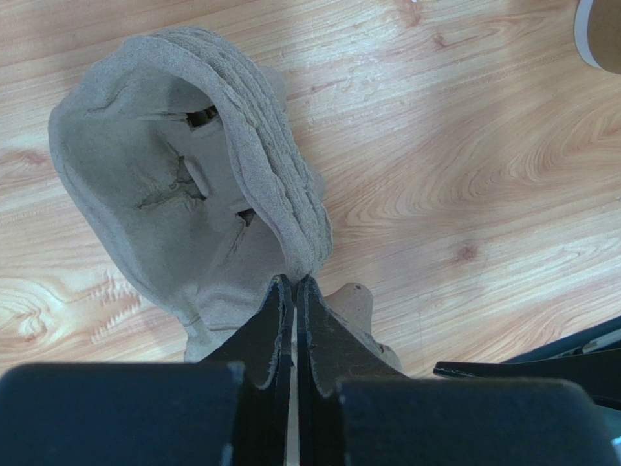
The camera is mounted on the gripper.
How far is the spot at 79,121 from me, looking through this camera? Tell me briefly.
Approximately 5.8 inches.
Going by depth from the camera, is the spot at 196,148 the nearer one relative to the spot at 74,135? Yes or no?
No.
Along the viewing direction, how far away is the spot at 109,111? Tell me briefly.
5.9 inches, roughly.
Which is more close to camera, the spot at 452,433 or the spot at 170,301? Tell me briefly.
I'd say the spot at 452,433.
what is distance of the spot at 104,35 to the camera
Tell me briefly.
Maybe 7.7 inches.
